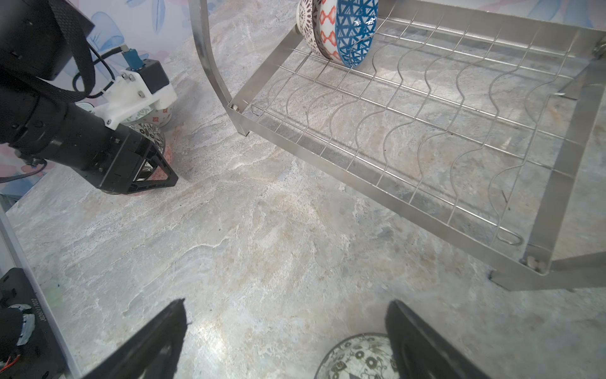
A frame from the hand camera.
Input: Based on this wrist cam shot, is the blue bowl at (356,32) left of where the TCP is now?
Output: no
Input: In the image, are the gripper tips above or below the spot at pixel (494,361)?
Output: above
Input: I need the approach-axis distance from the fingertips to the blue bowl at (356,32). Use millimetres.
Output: 354
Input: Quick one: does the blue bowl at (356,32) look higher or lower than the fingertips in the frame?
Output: higher
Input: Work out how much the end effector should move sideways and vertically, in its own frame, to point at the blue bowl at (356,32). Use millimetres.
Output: 119 to the right; 146 up
